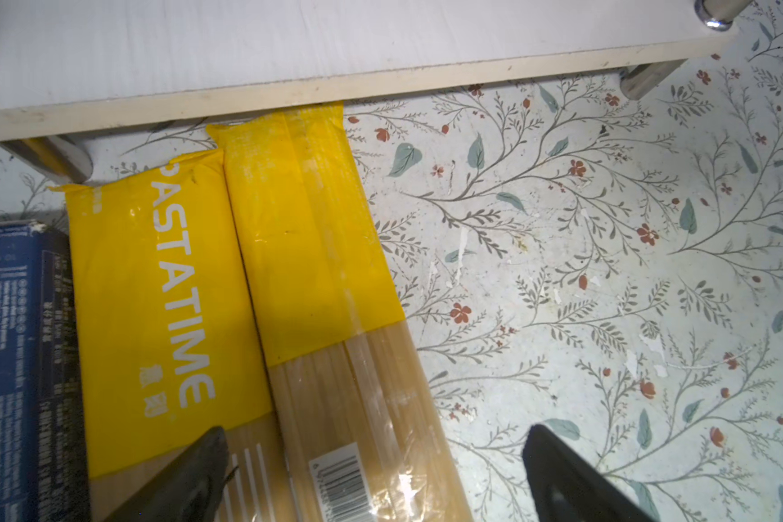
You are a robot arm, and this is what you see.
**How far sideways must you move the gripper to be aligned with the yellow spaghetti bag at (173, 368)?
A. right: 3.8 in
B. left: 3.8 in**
B

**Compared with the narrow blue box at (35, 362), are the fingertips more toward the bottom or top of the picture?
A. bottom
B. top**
A

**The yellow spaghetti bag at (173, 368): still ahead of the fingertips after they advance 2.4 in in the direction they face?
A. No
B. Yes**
A

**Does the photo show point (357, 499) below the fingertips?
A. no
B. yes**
B

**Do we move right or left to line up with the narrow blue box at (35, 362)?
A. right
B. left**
B

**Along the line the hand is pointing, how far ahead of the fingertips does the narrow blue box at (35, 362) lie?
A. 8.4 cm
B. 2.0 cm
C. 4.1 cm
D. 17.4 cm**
C

